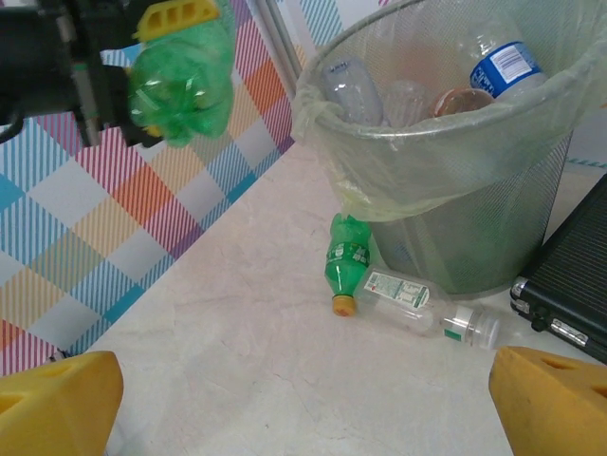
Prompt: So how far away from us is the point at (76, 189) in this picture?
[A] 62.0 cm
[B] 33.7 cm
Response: A

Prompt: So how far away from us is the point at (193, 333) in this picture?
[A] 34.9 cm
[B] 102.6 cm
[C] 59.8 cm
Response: C

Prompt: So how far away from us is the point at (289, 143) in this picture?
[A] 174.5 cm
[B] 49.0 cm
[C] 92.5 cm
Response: C

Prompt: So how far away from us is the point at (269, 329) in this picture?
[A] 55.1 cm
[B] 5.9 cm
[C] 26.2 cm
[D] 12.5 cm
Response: A

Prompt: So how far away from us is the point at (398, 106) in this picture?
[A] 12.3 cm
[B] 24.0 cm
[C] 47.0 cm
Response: C

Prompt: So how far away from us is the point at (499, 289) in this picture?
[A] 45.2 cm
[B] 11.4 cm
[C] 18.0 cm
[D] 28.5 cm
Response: A

